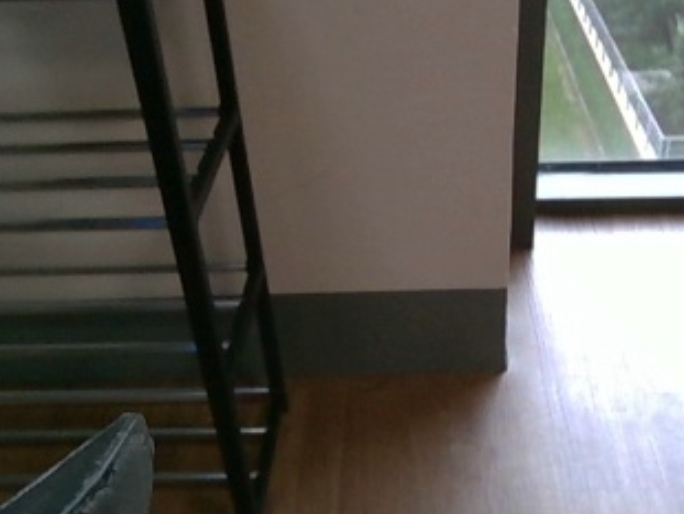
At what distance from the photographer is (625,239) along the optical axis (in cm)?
107.5

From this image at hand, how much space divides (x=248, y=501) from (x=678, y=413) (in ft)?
1.380

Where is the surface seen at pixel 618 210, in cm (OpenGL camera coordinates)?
(36.4, 6.1, -112.5)

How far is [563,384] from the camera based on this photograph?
2.854ft

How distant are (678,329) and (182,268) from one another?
0.597m

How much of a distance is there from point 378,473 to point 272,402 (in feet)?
0.408

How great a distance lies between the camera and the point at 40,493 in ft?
0.279

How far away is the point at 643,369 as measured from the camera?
0.878 metres

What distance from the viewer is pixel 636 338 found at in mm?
918

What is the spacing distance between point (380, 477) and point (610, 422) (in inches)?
8.91

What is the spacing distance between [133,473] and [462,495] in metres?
0.708

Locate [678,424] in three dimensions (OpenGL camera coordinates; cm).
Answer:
(32.1, -16.1, -81.0)

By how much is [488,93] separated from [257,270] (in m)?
0.250

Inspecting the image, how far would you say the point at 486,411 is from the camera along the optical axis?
85.0 centimetres

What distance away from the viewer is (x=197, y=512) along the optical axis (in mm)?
776

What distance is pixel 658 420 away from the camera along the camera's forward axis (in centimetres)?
81.7

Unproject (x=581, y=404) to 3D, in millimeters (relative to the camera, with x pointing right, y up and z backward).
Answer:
(235, -145, -844)

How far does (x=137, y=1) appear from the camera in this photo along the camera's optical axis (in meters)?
0.458
